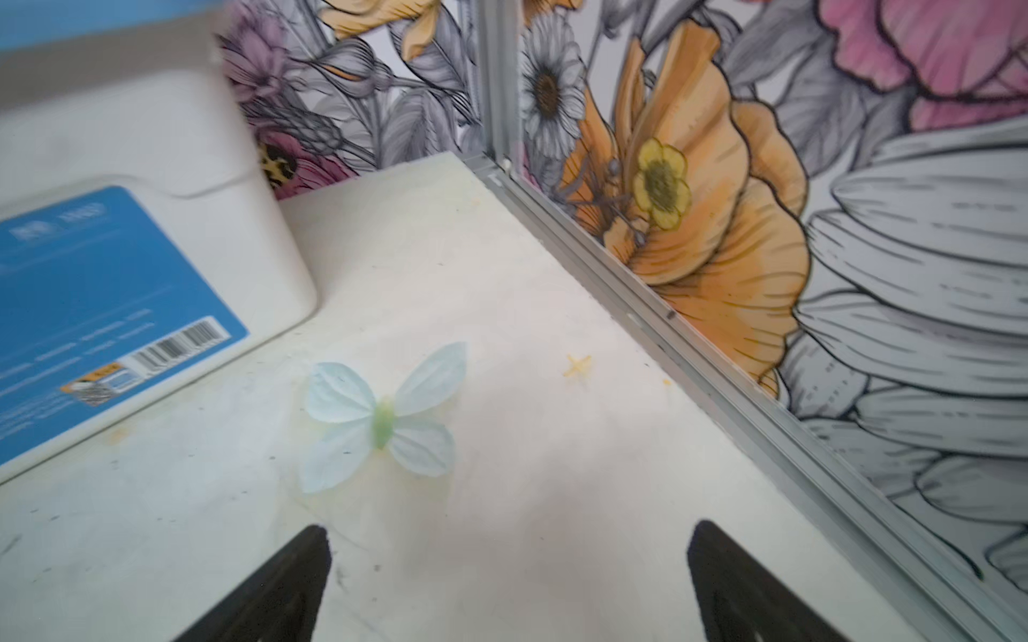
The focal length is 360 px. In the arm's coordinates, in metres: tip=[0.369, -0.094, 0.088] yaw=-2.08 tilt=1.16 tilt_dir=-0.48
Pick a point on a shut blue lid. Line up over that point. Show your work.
Shut blue lid: pixel (97, 22)
Where the gripper would land: (518, 587)
Offset right in the picture ≈ -0.127 m
Offset up in the picture ≈ 0.123 m
Picture right, in the arm's axes = (cos(yaw), sin(yaw)) = (cos(-2.08), sin(-2.08)) = (-0.487, -0.873)
Picture up, in the arm's axes = (-sin(yaw), cos(yaw)) = (0.873, -0.487)
Move = offset right × picture right + offset up × picture up = -0.127 × (-0.487, -0.873) + 0.123 × (0.873, -0.487) = (0.169, 0.051) m
Target = tip + move = (0.369, -0.094) + (0.169, 0.051) = (0.538, -0.043) m
Length of the move = √(0.169² + 0.051²) = 0.177 m
Lined up already (within 0.02 m)? 0.177 ≥ 0.02, so no
